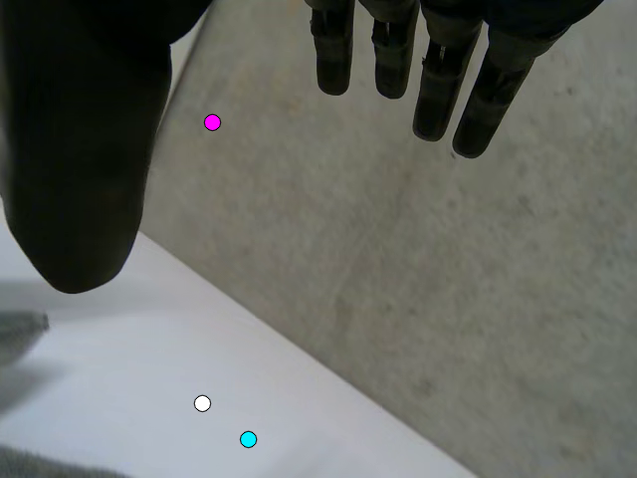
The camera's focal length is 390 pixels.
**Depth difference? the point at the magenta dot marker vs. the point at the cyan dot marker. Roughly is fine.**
42 centimeters.

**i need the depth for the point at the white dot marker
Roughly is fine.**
46 centimeters.

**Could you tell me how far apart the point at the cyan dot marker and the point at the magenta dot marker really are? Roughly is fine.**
66 centimeters.

